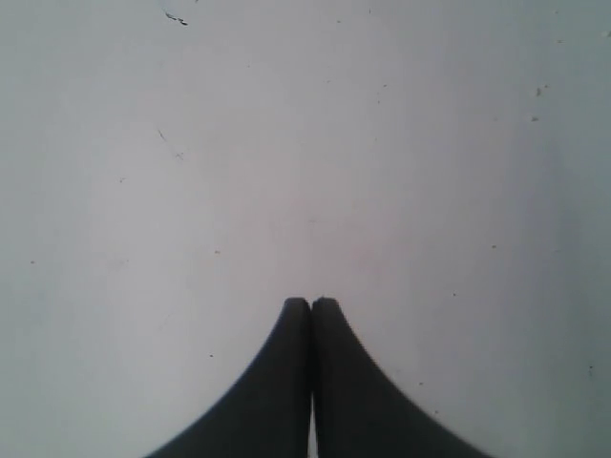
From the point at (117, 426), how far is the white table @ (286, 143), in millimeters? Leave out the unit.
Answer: 193
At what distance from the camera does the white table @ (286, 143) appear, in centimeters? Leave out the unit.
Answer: 28.4
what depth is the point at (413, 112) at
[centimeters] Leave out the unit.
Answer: 28.6
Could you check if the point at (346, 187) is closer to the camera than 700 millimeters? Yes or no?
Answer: Yes.
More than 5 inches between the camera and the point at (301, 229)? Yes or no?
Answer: Yes.
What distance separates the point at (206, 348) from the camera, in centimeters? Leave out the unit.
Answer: 27.9
